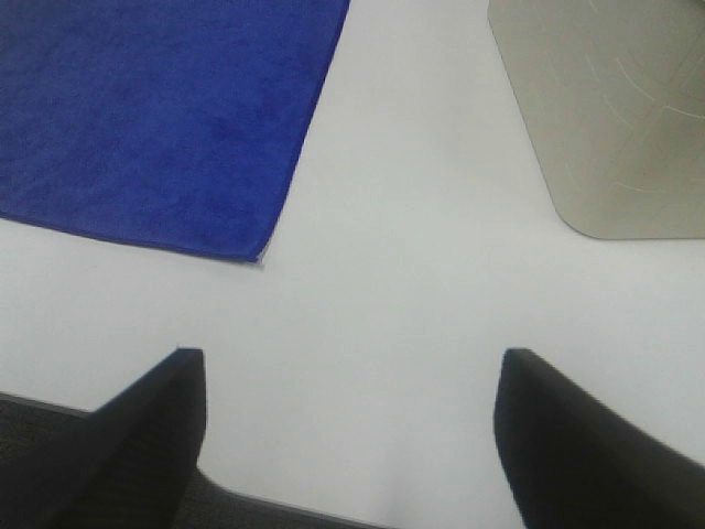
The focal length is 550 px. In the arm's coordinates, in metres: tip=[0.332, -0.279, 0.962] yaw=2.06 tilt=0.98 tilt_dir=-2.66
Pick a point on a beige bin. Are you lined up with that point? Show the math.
Beige bin: at (617, 110)
Going straight down, the gripper lands: below the image
Gap right in the image ~ 0.157 m
Gap up in the image ~ 0.201 m
Image right, in the arm's axes = (cos(yaw), sin(yaw)) = (cos(2.06), sin(2.06)) = (-0.470, 0.883)
Image up, in the arm's axes = (-sin(yaw), cos(yaw)) = (-0.883, -0.470)
Move = gap right * image right + gap up * image up = 0.157 * (-0.470, 0.883) + 0.201 * (-0.883, -0.470) = (-0.251, 0.044) m
New position = tip + move = (0.332, -0.279) + (-0.251, 0.044) = (0.081, -0.235) m
Distance to move = sqrt((-0.251)**2 + 0.044**2) = 0.255 m
Lined up (within 0.02 m)? 0.255 >= 0.02, so no
